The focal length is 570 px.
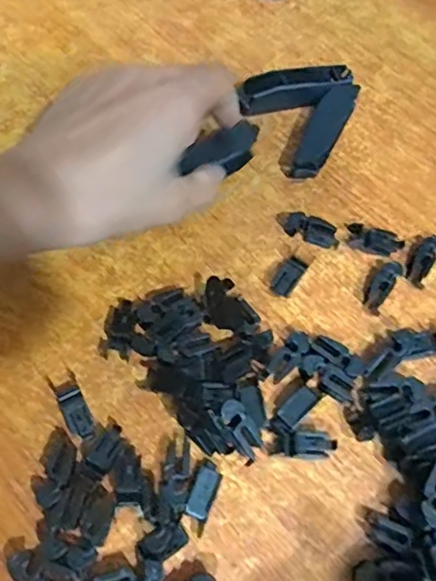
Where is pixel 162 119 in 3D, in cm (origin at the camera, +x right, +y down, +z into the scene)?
(-2.3, -7.1, 23.2)

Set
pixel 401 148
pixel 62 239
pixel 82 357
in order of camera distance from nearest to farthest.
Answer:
pixel 62 239
pixel 82 357
pixel 401 148

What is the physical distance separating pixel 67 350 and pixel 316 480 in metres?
0.129

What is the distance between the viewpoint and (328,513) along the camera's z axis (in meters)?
0.251

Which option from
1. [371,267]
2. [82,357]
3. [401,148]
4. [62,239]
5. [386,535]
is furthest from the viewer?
[401,148]

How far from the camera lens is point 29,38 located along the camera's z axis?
0.354 meters

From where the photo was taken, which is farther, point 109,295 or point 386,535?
point 109,295

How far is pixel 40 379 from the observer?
265mm

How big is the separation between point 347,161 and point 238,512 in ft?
0.660

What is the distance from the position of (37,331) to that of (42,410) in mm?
39

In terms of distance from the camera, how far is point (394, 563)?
0.235 metres

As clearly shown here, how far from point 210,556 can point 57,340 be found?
118 mm

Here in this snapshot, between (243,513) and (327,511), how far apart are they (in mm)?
36

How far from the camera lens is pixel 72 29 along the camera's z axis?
0.358 meters

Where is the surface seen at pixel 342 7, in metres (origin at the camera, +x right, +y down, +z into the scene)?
(0.086, -0.197, 0.387)

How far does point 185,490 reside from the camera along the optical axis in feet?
0.791

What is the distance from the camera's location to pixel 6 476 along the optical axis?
24.8 centimetres

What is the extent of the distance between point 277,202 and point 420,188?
8.6 cm

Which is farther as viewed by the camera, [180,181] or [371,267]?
[371,267]

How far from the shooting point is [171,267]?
294 mm

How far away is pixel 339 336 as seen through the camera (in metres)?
0.285

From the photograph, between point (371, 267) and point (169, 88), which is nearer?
point (169, 88)

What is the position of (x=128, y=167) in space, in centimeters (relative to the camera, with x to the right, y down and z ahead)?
(-3.6, -5.0, 22.6)
